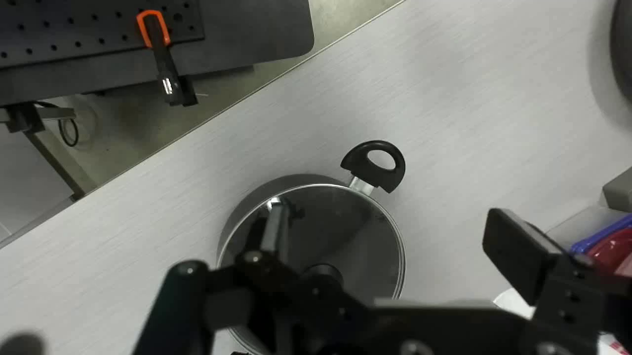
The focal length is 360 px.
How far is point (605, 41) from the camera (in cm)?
61.0
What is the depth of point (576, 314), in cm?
8.6
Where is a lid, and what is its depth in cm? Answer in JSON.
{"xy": [363, 237], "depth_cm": 46.5}
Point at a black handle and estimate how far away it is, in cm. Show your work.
Location: (370, 176)
Edge pixels: (352, 148), (403, 176)
Span in pixels = √((403 − 352)² + (176 − 148)²) = 58 px
Actual span ≈ 7.4 cm
Distance = focal length × actual span ÷ span in pixels = 360 × 7.4 ÷ 58 = 45.9 cm
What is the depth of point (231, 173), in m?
0.523
